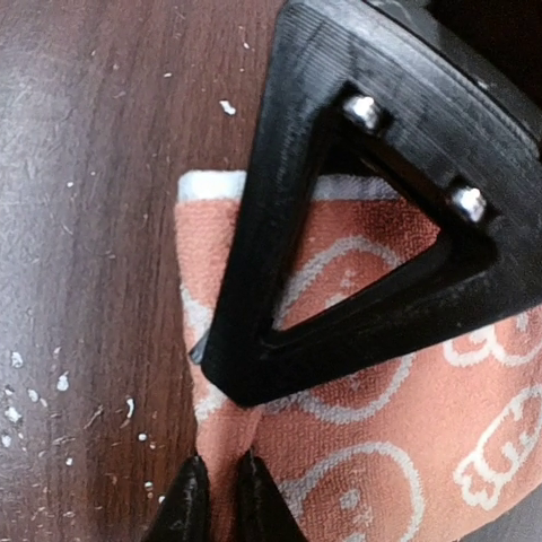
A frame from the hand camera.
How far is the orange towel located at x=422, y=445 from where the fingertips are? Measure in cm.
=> About 6.3 centimeters.
